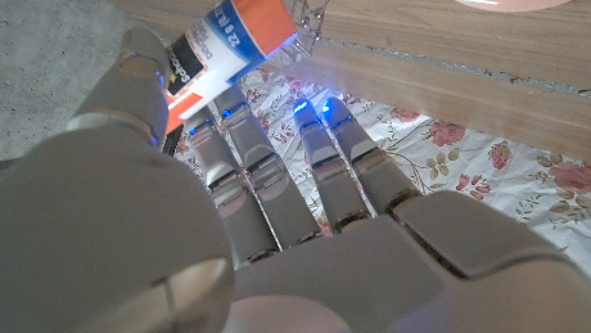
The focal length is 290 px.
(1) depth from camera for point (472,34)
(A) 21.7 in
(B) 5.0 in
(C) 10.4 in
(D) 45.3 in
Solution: (C) 10.4 in
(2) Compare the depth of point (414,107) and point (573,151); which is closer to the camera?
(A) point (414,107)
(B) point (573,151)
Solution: (B) point (573,151)
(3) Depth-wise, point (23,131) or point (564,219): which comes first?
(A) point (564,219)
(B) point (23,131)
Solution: (A) point (564,219)
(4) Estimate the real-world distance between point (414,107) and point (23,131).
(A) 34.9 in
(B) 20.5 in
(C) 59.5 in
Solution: (A) 34.9 in
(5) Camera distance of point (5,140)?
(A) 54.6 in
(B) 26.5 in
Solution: (B) 26.5 in
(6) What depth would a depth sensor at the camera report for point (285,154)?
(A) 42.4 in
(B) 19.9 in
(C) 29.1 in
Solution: (C) 29.1 in
